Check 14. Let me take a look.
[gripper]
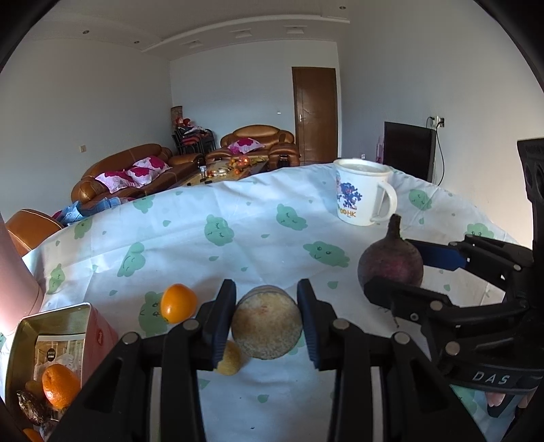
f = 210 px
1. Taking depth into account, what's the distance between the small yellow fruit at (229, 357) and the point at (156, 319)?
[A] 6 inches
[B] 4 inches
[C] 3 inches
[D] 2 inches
B
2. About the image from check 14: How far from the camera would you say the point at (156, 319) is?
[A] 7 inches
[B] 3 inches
A
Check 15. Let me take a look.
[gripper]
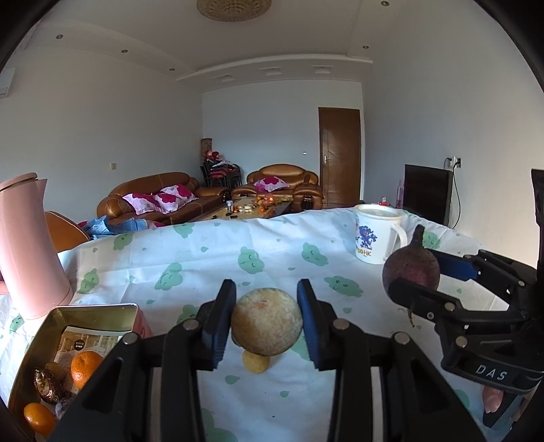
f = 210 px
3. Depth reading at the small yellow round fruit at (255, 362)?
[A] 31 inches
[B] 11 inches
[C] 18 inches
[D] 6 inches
D
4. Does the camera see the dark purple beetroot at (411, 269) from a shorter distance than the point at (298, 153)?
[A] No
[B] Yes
B
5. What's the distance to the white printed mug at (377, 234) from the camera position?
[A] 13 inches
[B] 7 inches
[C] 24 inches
A
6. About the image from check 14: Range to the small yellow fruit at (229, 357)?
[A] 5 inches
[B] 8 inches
A
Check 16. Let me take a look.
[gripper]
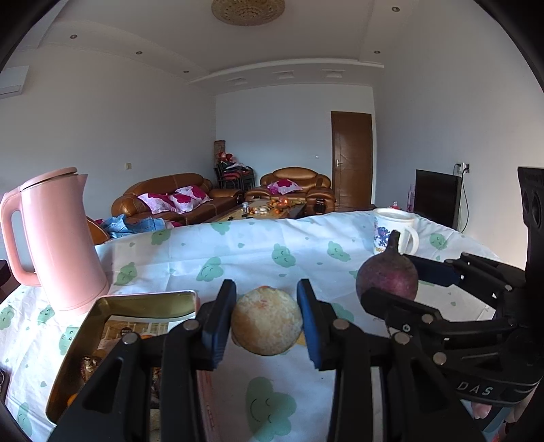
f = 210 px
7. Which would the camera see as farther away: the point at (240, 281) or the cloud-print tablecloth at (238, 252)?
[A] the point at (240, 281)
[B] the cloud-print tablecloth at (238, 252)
B
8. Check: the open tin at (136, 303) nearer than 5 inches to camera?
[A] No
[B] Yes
A
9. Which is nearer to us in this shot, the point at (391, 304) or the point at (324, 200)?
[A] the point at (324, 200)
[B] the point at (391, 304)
B
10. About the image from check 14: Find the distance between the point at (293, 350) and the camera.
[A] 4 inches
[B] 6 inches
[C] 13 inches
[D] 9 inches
B
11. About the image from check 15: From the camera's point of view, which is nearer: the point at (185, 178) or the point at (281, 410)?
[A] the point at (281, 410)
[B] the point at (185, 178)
A
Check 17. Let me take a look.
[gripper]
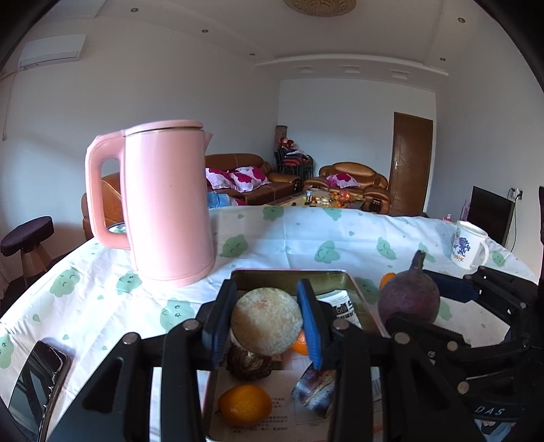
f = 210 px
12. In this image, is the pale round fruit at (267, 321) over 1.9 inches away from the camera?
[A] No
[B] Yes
B
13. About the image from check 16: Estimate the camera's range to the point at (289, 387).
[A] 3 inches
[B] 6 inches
B
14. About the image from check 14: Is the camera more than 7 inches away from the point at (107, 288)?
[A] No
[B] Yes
B
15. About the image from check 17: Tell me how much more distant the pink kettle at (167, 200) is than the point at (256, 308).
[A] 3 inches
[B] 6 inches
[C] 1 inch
B
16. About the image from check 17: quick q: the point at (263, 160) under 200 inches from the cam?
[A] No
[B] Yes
B
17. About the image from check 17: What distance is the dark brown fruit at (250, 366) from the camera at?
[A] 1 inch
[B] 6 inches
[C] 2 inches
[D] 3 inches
B
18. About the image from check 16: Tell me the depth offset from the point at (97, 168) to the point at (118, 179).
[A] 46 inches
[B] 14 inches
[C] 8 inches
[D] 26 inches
B
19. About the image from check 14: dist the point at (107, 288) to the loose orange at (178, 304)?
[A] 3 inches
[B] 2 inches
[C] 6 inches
C
